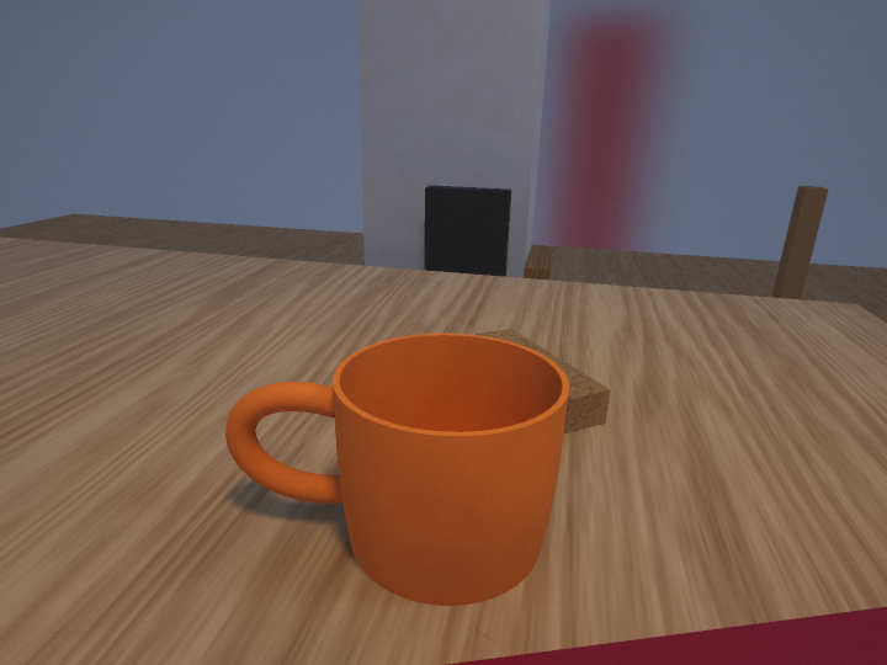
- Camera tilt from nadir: 69 degrees
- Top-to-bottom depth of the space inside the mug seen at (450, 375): 5.9 cm
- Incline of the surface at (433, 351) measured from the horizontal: 90 degrees
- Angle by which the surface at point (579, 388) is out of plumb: 88 degrees
